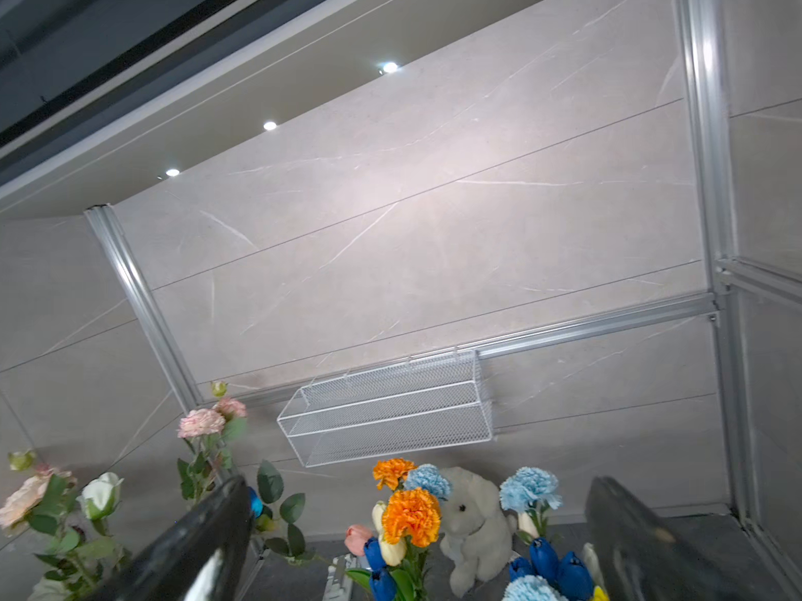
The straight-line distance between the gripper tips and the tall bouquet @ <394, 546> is 44.6 cm.
